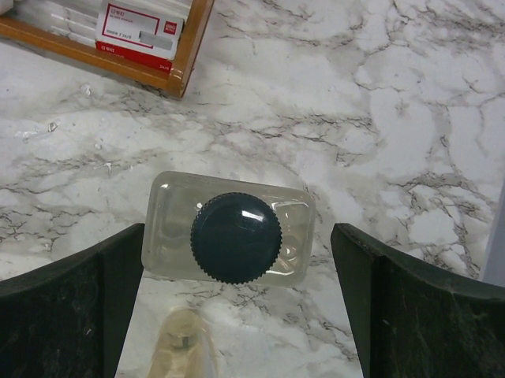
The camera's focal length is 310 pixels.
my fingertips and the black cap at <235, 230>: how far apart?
Approx. 3.3 cm
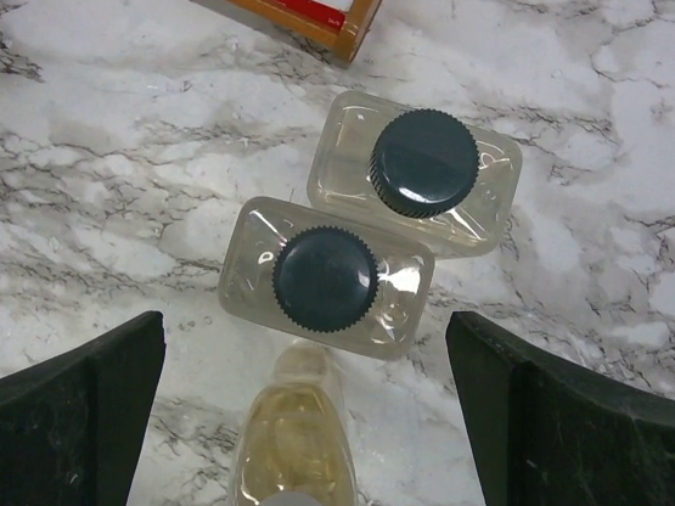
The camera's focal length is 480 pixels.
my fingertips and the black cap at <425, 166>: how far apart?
Approx. 6.3 cm
